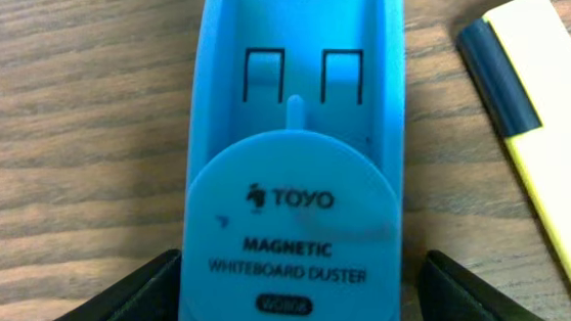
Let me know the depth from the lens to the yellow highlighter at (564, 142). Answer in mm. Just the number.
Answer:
80
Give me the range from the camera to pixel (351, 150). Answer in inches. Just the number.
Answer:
2.9
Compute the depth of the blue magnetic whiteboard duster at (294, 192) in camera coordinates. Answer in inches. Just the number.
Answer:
3.0
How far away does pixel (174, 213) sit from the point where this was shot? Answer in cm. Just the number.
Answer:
10.8
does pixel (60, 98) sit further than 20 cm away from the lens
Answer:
No.
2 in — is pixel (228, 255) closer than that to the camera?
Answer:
No.
